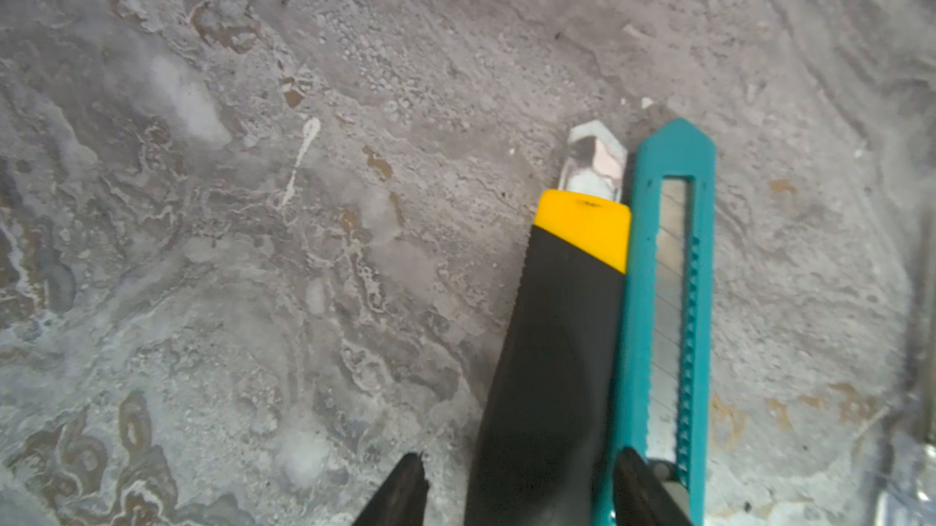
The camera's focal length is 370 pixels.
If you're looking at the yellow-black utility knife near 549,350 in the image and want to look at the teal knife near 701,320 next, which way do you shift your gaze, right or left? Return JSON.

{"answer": "right"}

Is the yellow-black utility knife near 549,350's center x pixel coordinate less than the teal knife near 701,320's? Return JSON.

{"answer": "yes"}

